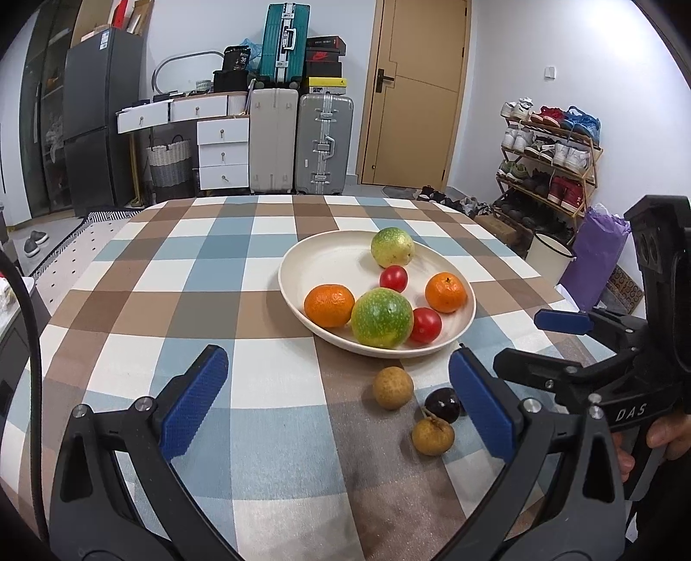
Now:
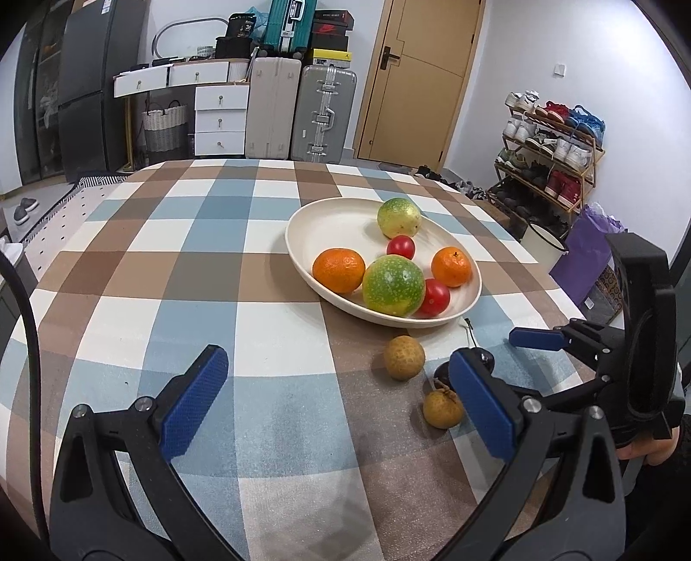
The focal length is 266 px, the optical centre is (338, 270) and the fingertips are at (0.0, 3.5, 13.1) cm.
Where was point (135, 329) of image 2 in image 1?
[141, 364]
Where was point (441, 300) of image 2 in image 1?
[432, 328]
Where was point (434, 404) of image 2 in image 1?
[422, 433]
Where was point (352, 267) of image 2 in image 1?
[340, 303]
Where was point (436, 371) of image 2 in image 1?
[427, 399]
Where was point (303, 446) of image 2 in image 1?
[295, 472]
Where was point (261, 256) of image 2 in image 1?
[258, 294]
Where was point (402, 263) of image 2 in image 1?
[387, 296]
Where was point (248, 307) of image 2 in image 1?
[245, 344]
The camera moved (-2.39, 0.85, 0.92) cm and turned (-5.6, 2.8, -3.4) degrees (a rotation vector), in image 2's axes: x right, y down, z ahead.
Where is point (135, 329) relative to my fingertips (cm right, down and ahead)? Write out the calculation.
Same point in image 1: (141, 364)
Lens distortion: too large to triangulate
Depth by eye ≈ 18.4 cm
Right of the camera ≈ -18.3 cm
Down from the camera ≈ 5.3 cm
From the fingertips = (right, down, depth) - fingertips = (-18.3, 5.3, 18.4) - (0.0, 3.5, 13.1) = (-18.3, 1.8, 5.3) cm
Between the fingers? no
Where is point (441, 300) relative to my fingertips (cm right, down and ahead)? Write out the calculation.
Same point in image 1: (432, 328)
Lens distortion: small
Without the rotation = (432, 328) rotated by (5.6, -2.8, 3.4) degrees = (413, 305)
Disparity in x = 413 - 441 = -28 px
Pixels from centre = 413 - 338 = 75 px
Depth = (focal length × move right - pixels from centre × move ahead) / disparity = (266 × (-2.39) - 75 × 0.92) / (-28) = (-635.74 - 69) / (-28) = -704.74 / (-28) = 25.2 cm
Right of the camera ≈ 10.4 cm
Down from the camera ≈ 3.0 cm
From the fingertips = (right, down, depth) - fingertips = (10.4, 3.0, 25.2) - (0.0, 3.5, 13.1) = (10.4, -0.5, 12.1) cm
Between the fingers? no
